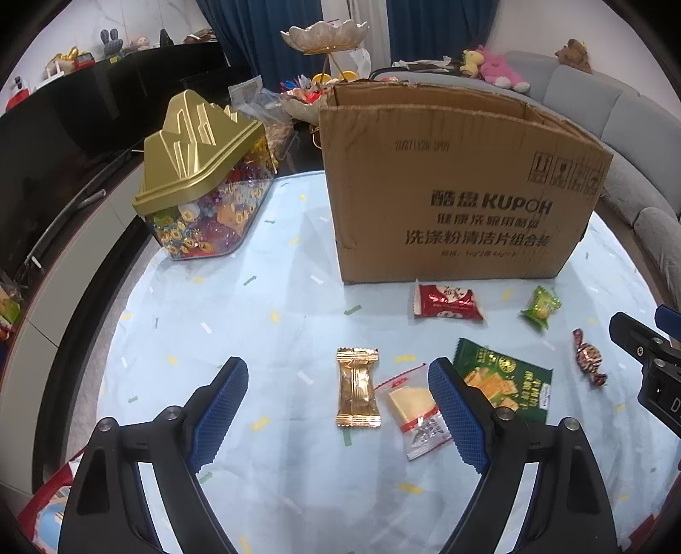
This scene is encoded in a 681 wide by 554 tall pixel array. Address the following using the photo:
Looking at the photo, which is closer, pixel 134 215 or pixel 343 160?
pixel 343 160

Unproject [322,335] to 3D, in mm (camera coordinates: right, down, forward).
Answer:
(-12, 36, 205)

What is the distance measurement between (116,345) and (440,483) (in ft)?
1.108

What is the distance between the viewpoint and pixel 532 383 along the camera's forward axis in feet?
0.467

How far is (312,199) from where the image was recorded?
13.15 inches

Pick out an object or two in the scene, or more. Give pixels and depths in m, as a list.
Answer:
- tabletop (264, 324): 0.218 m

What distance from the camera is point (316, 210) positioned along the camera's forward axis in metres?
0.316

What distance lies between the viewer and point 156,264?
0.972 ft

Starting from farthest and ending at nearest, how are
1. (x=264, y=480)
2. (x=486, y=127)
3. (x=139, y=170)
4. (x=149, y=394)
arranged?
(x=139, y=170), (x=149, y=394), (x=264, y=480), (x=486, y=127)

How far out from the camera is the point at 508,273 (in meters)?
0.206

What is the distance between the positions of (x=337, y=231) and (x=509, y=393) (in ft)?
0.560

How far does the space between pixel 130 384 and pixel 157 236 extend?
17.8 centimetres

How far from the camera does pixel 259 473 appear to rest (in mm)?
140

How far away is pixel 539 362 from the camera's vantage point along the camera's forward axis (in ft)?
0.528

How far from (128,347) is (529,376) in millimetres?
376

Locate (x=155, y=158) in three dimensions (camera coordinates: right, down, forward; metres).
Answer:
(-0.189, -0.136, 0.198)

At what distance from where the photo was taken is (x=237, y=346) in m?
0.206

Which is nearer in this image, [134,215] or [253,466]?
[253,466]
